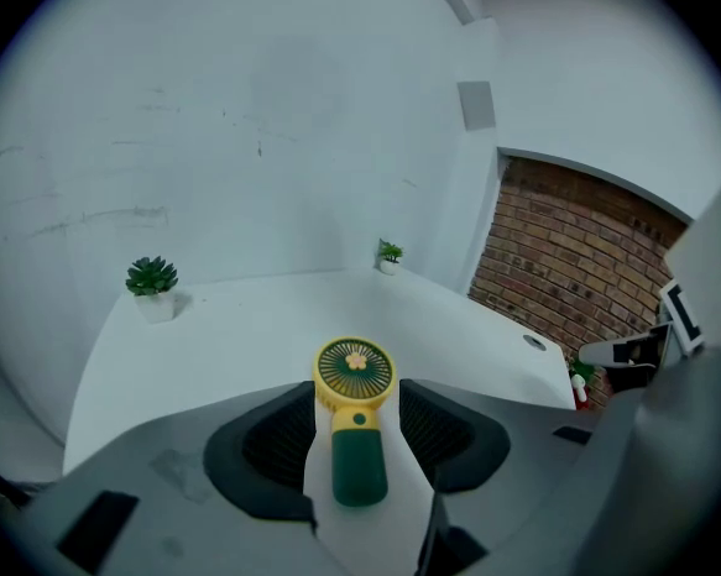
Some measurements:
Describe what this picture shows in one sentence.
A gripper reaches toward a small handheld fan lying on a white table, with two potted plants near a scuffed white wall and a brick section off to the right.
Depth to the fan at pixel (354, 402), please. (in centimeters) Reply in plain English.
The distance from the camera to the fan at pixel (354, 402) is 12.4 cm.
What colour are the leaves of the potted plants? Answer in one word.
Green
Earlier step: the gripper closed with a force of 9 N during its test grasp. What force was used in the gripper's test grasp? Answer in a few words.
A force of 9 N
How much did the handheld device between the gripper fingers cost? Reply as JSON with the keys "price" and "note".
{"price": null, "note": "The price can't be told from the photo."}
